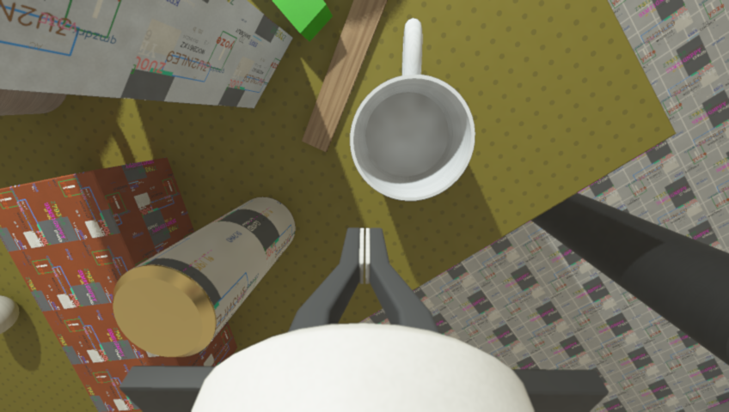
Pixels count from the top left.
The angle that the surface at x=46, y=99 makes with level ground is 86 deg.
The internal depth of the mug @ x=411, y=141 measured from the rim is 6 centimeters.
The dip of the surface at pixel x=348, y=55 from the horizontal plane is 0 deg.
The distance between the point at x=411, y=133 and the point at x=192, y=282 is 18 centimeters.
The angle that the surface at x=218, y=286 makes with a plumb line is 0 deg.
